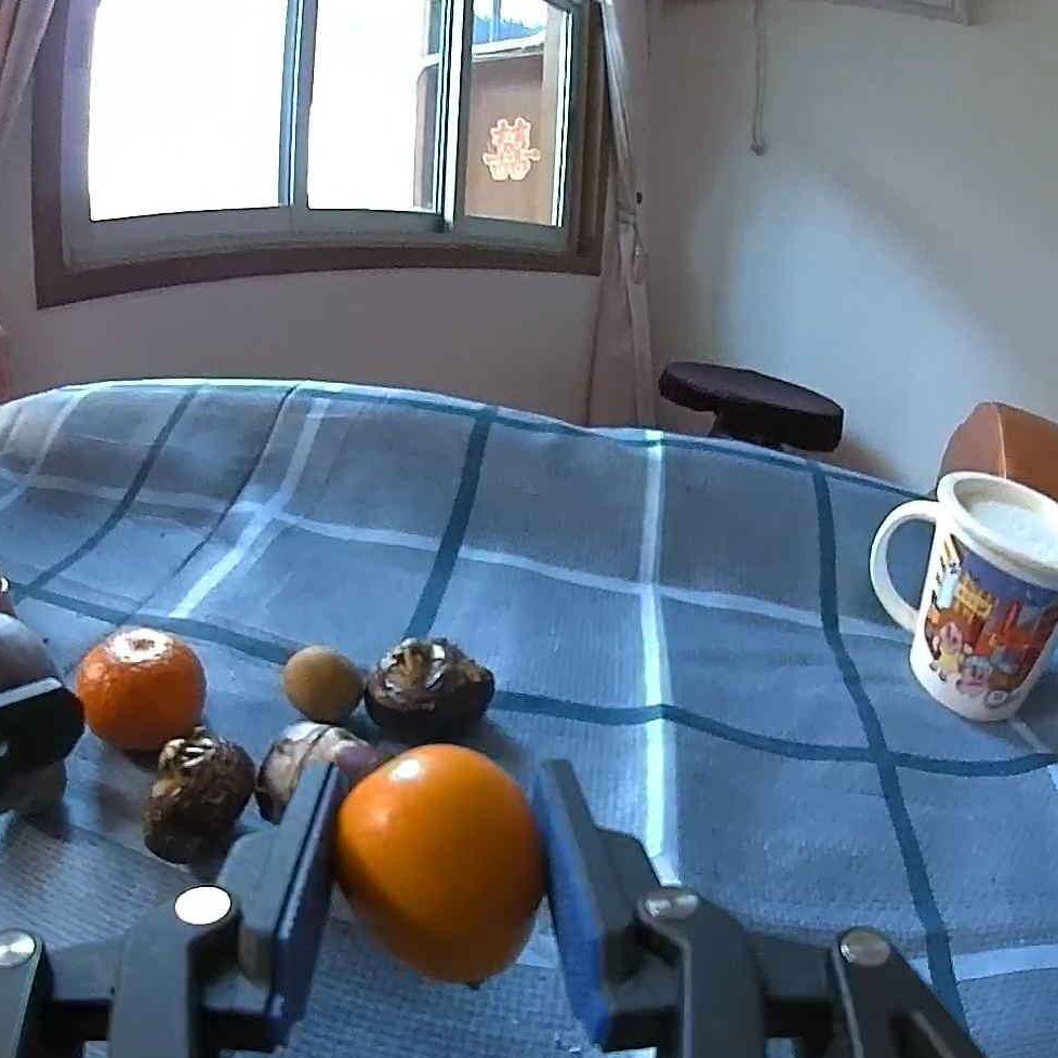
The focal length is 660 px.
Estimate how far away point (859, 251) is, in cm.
167.9
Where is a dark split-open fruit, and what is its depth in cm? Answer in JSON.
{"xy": [430, 690], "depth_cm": 22.2}
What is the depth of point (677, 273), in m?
2.201
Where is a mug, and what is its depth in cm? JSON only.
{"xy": [988, 612], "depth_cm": 21.5}
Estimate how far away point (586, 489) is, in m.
0.357
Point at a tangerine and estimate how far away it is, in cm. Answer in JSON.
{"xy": [141, 688], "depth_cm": 20.5}
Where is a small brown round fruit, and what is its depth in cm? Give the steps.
Pixel: (321, 685)
Edge pixels: (287, 661), (356, 707)
Apparent size = √((356 − 287)² + (707 − 661)²) = 83 px
True size ≈ 3.0 cm
Depth = focal length × true size / apparent size = 660 × 3.0 / 83 = 23.9 cm
